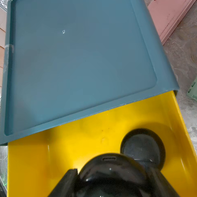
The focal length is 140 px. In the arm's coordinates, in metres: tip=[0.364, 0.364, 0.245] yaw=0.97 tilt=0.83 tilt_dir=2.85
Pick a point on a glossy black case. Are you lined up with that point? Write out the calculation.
Glossy black case: at (110, 191)
Spot straight below the gripper: (115, 176)
Error right in the image ≈ 0.004 m
Error up in the image ≈ -0.003 m
Image right, in the arm's axes = (cos(yaw), sin(yaw)) = (cos(0.97), sin(0.97)) = (0.565, 0.825)
Image up, in the arm's axes = (-sin(yaw), cos(yaw)) = (-0.825, 0.565)
Move = error right × image right + error up × image up = 0.004 × (0.565, 0.825) + (-0.003) × (-0.825, 0.565) = (0.005, 0.002) m
Goal = tip + move = (0.364, 0.364) + (0.005, 0.002) = (0.369, 0.366) m
Distance to move = √(0.005² + 0.002²) = 0.005 m
Lined up (within 0.02 m)? 0.005 < 0.02, so yes
